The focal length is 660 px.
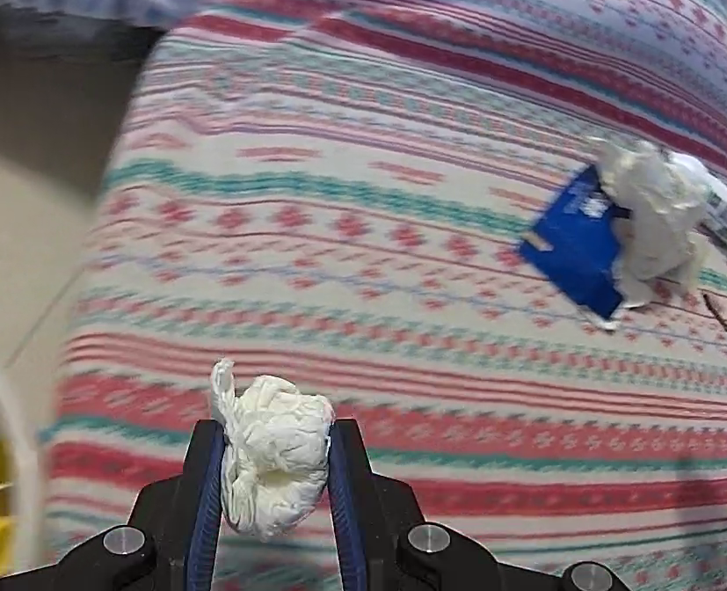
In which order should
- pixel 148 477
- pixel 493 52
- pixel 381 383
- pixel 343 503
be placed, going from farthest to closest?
pixel 493 52, pixel 381 383, pixel 148 477, pixel 343 503

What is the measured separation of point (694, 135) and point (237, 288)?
1.439 ft

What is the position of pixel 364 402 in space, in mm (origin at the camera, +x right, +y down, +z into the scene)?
(1, 41, 213)

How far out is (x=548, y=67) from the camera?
0.384 m

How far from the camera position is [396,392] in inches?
8.65

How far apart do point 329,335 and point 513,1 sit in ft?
0.938

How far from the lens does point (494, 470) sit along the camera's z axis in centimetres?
21.0

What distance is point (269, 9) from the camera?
0.358m

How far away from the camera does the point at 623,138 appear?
396 mm

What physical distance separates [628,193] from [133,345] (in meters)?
0.259

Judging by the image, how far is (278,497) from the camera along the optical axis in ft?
0.339

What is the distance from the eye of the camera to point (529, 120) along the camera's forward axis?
37.0cm

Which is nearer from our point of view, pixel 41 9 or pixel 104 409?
pixel 104 409

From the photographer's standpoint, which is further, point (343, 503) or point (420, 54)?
point (420, 54)

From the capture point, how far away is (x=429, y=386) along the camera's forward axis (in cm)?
22.6

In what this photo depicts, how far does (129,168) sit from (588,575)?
0.272 metres

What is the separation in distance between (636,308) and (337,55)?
24.8cm

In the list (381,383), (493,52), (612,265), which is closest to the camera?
(381,383)

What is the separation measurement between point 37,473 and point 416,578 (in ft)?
0.539

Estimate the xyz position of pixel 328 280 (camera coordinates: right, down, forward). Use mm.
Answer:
(-15, -6, 244)

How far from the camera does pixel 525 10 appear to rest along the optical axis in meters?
0.350

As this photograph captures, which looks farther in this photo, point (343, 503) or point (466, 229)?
point (466, 229)

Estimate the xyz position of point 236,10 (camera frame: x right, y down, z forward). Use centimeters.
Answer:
(-8.6, -20.7, 35.4)
